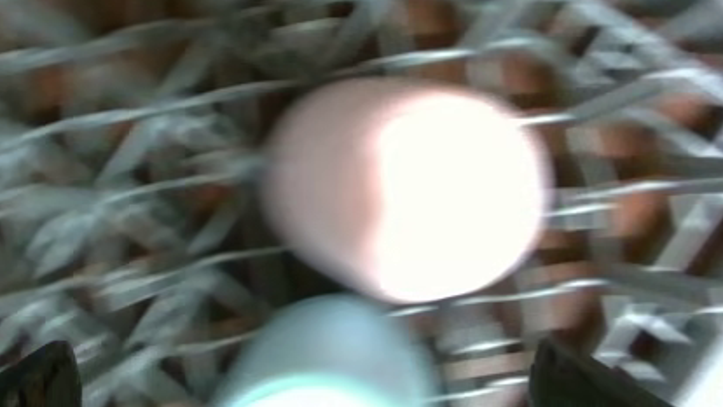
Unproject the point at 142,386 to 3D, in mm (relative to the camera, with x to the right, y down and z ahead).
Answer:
(-103, 86, 258)

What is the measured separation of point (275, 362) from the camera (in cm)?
17.0

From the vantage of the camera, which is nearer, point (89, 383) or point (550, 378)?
point (550, 378)

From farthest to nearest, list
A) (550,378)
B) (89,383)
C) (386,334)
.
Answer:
(89,383), (386,334), (550,378)

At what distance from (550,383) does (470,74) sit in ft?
0.66

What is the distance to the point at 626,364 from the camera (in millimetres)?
269

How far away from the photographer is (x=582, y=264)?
0.897 feet

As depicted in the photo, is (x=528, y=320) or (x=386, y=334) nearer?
(x=386, y=334)

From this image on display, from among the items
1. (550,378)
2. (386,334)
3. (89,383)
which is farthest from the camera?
(89,383)

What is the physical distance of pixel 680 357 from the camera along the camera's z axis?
26.4 centimetres

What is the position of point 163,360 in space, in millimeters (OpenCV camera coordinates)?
(-93, 74, 259)

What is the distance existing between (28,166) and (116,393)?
0.12m

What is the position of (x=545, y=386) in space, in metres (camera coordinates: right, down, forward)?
(0.029, 0.029, 0.094)

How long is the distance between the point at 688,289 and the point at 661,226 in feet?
0.20

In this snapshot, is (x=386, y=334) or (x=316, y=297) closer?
(x=386, y=334)

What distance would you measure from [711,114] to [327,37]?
17.8 centimetres

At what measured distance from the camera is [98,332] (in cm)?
25.8

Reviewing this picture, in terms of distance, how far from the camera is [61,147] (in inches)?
10.15

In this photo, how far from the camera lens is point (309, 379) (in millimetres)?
154

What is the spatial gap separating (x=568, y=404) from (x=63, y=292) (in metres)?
0.24

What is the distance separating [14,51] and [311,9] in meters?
0.15

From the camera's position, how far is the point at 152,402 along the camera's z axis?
259 mm

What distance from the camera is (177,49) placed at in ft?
0.86
